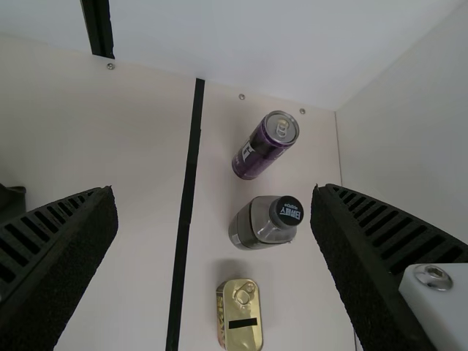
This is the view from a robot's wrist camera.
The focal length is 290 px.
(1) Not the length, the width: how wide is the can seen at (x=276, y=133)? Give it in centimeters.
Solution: 5.2 centimeters
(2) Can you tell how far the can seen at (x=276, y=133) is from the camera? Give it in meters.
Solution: 0.402 meters
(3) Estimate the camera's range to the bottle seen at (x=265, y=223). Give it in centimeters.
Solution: 36.5 centimeters
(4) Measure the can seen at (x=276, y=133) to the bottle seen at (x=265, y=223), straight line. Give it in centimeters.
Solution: 12.6 centimeters
